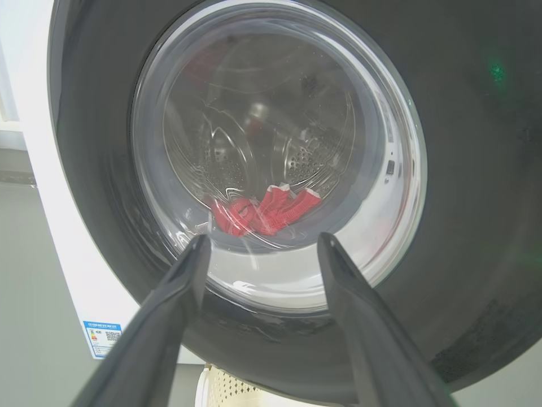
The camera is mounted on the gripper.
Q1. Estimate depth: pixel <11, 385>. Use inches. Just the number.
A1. 18.8

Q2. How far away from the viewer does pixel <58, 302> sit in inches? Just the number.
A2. 25.7

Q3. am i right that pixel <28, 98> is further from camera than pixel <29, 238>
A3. No

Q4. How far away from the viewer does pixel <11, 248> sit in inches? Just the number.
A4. 30.9

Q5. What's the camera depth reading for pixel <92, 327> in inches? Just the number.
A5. 19.0

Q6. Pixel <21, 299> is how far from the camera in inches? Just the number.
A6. 25.1

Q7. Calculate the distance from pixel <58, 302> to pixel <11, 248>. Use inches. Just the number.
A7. 12.5

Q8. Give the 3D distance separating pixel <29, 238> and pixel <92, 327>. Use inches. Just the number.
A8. 22.8

